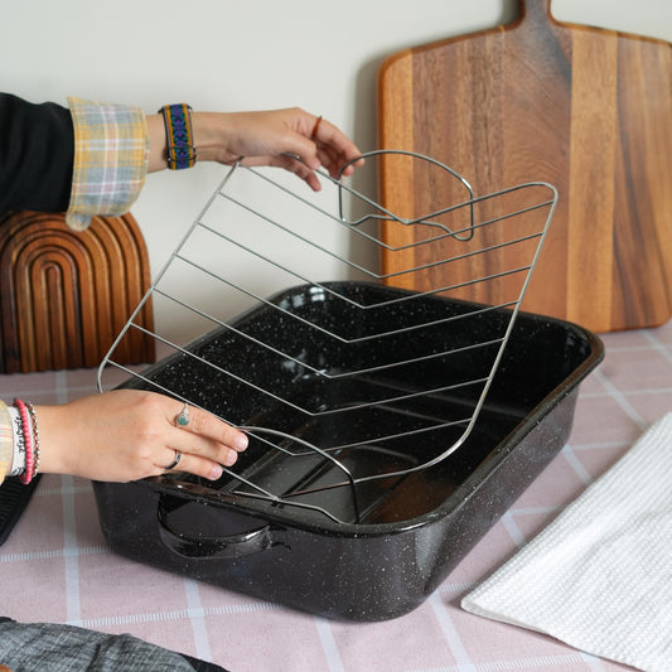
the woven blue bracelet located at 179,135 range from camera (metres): 1.41
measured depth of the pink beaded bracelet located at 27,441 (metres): 1.15
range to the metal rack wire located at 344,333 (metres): 1.53
